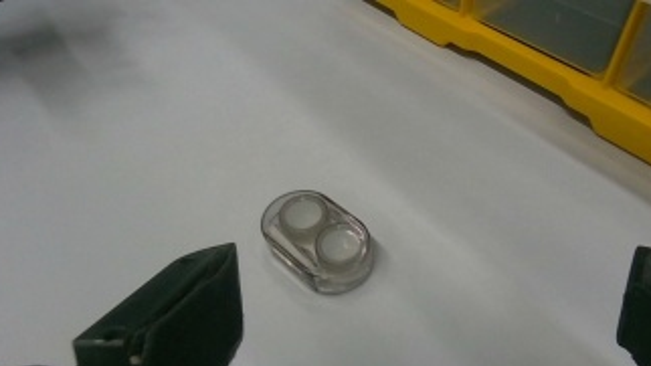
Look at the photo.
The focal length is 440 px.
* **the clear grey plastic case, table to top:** 1.9 centimeters
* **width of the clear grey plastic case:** 4.0 centimeters
